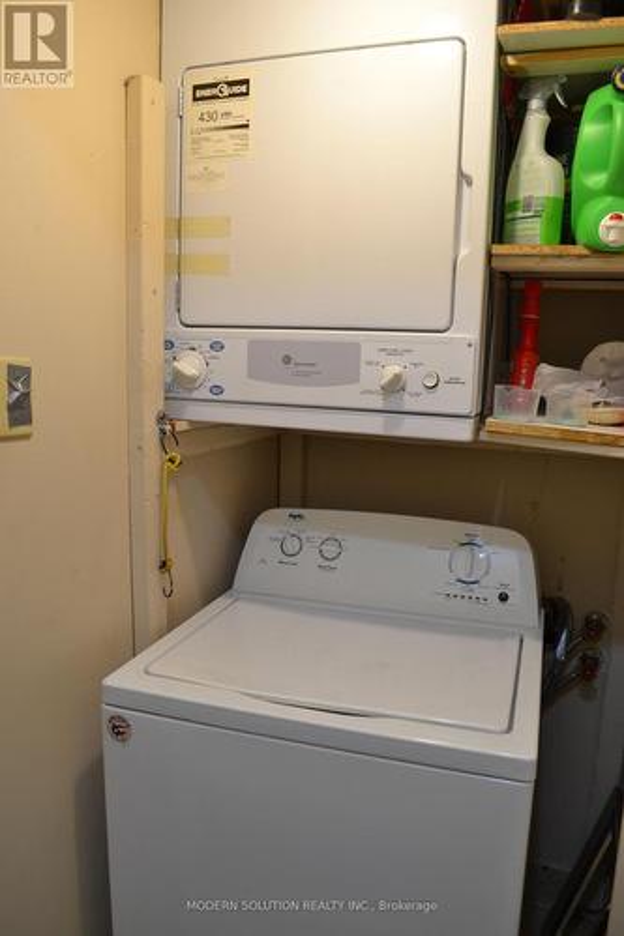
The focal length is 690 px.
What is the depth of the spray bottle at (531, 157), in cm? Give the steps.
Opposite edges: (543, 79), (531, 246)
Physical size ≈ 29.8 cm
Apparent size = √((543 - 531)² + (246 - 79)²) = 167 px
Depth = focal length · physical size / apparent size = 690 · 29.8 / 167 = 123.1 cm
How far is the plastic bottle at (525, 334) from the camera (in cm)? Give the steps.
Opposite edges: (536, 280), (521, 387)
Physical size ≈ 22.1 cm
Apparent size = √((536 - 521)² + (387 - 280)²) = 108 px
Depth = focal length · physical size / apparent size = 690 · 22.1 / 108 = 141.2 cm
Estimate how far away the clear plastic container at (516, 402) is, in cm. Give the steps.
Opposite edges: (493, 402), (539, 402)
Physical size ≈ 9.0 cm
Apparent size = 539 - 493 = 46 px
Depth = focal length · physical size / apparent size = 690 · 9.0 / 46 = 135.0 cm
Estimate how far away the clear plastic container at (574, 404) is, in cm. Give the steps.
Opposite edges: (545, 396), (597, 396)
Physical size ≈ 9.5 cm
Apparent size = 597 - 545 = 52 px
Depth = focal length · physical size / apparent size = 690 · 9.5 / 52 = 126.1 cm
